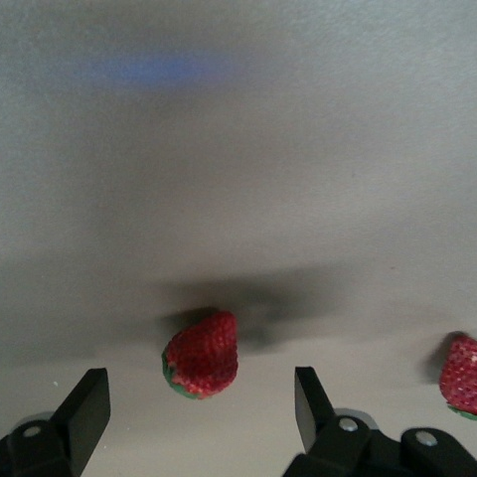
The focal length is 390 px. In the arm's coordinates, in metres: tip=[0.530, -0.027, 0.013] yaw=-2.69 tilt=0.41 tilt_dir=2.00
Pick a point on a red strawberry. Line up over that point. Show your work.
Red strawberry: pixel (202, 354)
Where the gripper would land: (201, 380)
Error right in the picture ~ 0.001 m
Error up in the picture ~ 0.016 m
Picture right, in the arm's axes = (cos(yaw), sin(yaw)) = (cos(-2.69), sin(-2.69)) = (-0.900, -0.436)
Picture up, in the arm's axes = (-sin(yaw), cos(yaw)) = (0.436, -0.900)
Move = error right * picture right + error up * picture up = 0.001 * (-0.900, -0.436) + 0.016 * (0.436, -0.900) = (0.006, -0.015) m
Target = tip + move = (0.530, -0.027) + (0.006, -0.015) = (0.536, -0.042) m
Distance to move = sqrt(0.006**2 + (-0.015)**2) = 0.016 m
Lined up already (within 0.02 m)? 0.016 < 0.02, so yes
